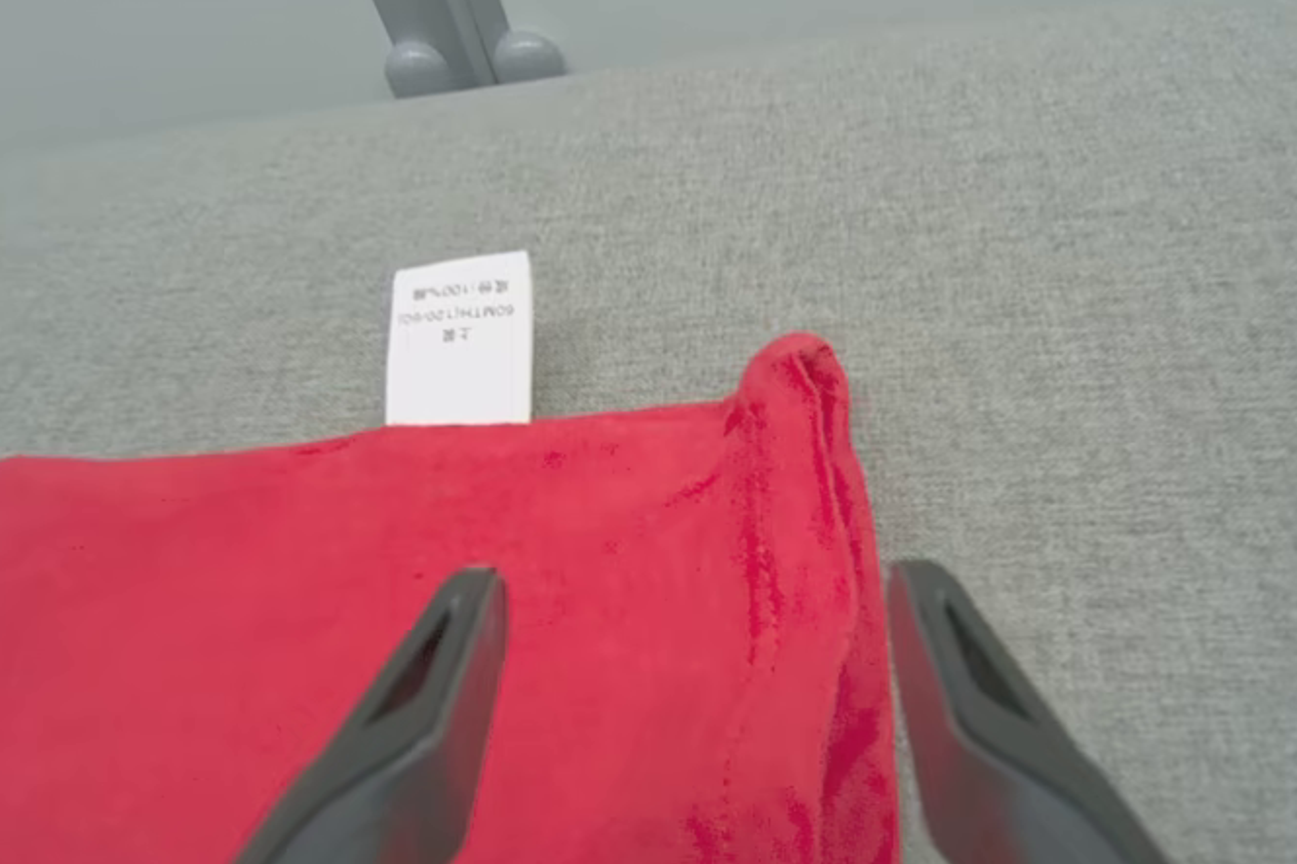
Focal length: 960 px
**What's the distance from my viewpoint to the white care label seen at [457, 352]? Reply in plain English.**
From where the picture was taken, the white care label seen at [457, 352] is about 6.8 inches away.

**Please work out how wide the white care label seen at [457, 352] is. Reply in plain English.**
Side to side, the width of the white care label seen at [457, 352] is about 1.0 inches.

